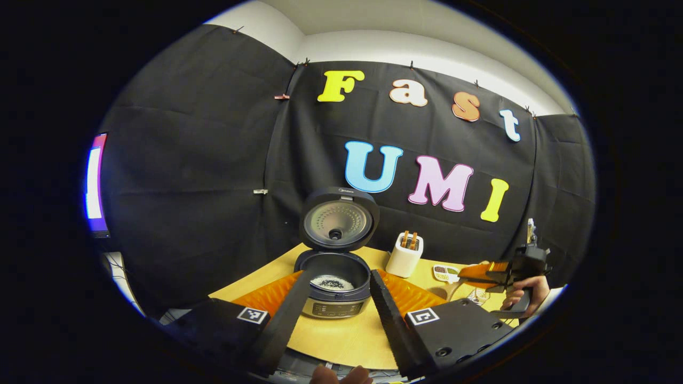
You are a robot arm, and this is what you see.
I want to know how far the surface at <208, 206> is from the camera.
roughly 67.0 centimeters

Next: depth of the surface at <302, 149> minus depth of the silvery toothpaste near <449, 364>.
no silvery toothpaste visible

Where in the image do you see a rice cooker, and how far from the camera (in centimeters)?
<333, 299>, 33.3 centimeters

